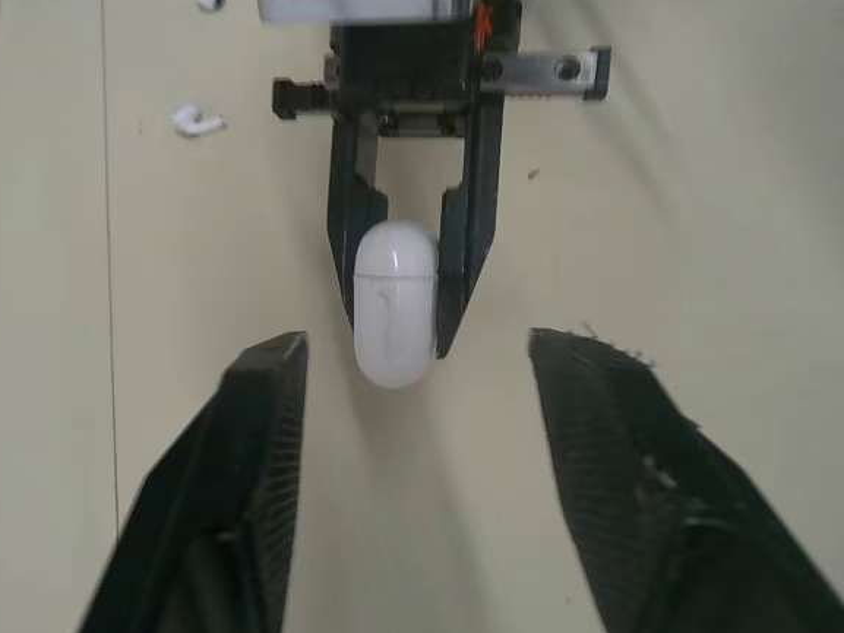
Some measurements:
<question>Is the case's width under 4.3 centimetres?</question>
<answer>yes</answer>
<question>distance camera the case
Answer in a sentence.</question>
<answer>The z-distance from the camera to the case is 15.0 centimetres.</answer>
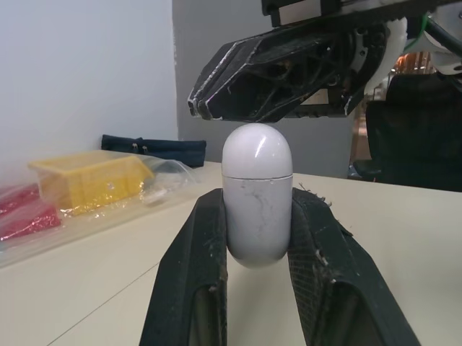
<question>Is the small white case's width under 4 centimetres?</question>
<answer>yes</answer>
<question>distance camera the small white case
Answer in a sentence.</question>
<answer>The z-distance from the camera to the small white case is 7.5 centimetres.</answer>
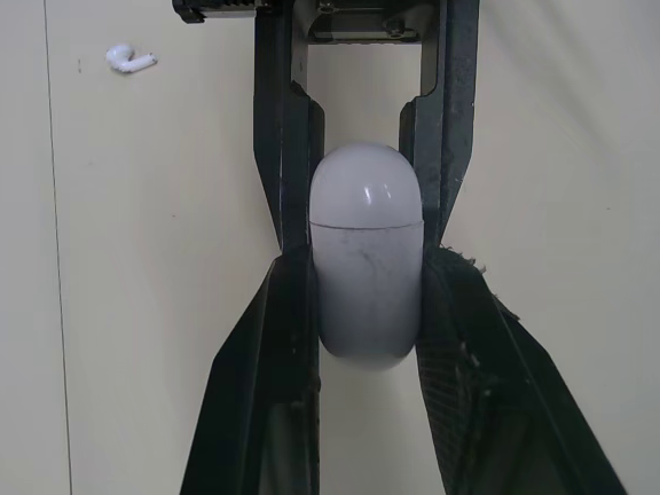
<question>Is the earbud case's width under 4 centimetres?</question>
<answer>yes</answer>
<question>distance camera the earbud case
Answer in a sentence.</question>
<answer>The z-distance from the camera to the earbud case is 7.8 centimetres.</answer>
